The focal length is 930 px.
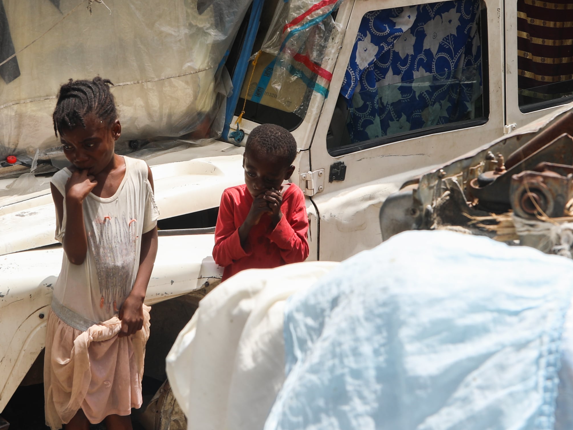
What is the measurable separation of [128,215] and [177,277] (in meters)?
0.37

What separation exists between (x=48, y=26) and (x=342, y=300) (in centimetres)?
253

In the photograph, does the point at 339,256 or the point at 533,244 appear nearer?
the point at 533,244

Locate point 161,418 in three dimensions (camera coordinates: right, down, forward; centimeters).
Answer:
(-52, 84, 390)

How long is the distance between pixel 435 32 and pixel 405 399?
9.15ft

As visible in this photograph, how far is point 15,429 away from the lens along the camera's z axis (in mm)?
4202

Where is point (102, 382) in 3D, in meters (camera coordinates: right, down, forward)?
(-0.66, 0.59, 3.34)

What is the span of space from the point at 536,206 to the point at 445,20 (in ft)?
6.21

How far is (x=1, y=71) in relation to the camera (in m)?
3.75

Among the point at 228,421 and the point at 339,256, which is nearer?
the point at 228,421

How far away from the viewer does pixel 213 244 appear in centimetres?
360

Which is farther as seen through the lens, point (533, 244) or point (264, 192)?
point (264, 192)

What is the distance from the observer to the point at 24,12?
12.3ft

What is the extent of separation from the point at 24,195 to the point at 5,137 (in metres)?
0.31

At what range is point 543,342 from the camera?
4.91 feet

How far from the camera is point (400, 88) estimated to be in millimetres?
4090

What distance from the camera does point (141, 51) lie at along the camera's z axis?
156 inches

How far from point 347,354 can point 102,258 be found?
1.77 meters

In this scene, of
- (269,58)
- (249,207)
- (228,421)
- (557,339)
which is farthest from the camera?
(269,58)

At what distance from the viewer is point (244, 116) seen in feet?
13.4

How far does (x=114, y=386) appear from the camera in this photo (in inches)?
133

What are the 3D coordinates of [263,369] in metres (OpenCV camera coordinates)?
(-0.05, 0.30, 1.86)

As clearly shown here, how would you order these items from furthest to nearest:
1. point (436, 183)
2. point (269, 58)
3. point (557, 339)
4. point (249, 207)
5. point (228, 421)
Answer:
point (269, 58) → point (249, 207) → point (436, 183) → point (228, 421) → point (557, 339)
